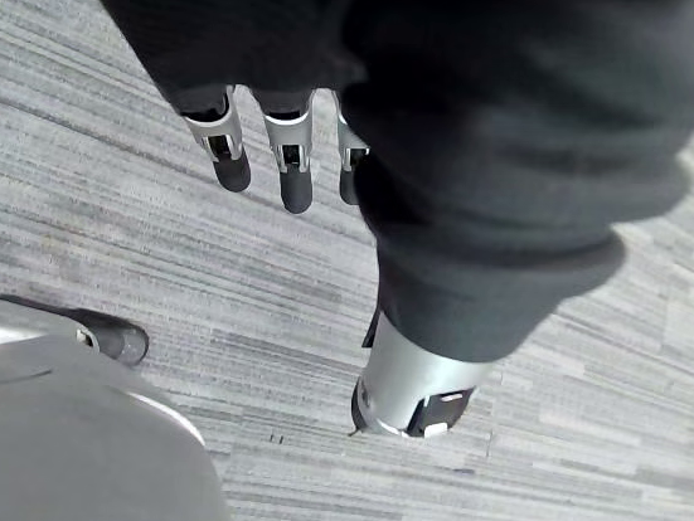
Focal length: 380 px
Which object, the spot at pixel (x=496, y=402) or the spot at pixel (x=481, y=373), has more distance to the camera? the spot at pixel (x=496, y=402)
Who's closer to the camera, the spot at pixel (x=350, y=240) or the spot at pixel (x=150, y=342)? the spot at pixel (x=150, y=342)
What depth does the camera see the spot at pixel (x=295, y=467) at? ~571 mm
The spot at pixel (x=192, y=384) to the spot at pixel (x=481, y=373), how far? ~495 mm
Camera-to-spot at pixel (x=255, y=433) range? ~550 mm
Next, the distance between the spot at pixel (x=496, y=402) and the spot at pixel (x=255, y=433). ~439 mm
